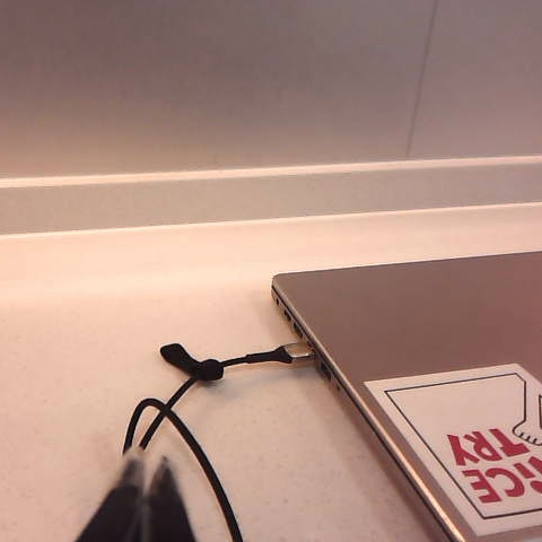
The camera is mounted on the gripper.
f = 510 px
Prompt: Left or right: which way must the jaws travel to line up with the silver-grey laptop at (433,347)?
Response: Right

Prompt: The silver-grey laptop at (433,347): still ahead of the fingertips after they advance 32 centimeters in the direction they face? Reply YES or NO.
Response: NO

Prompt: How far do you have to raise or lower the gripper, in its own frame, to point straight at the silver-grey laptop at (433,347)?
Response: 10.2 centimeters down

